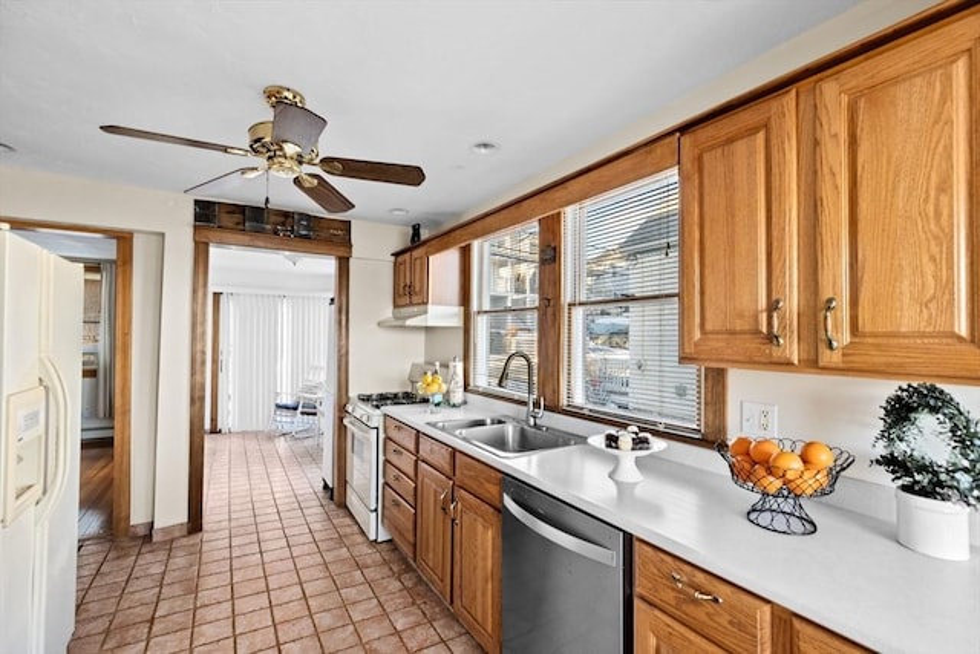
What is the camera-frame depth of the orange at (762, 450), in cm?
125.9
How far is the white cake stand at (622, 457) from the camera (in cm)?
159.3
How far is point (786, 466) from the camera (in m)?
1.186
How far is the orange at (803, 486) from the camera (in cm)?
119.3
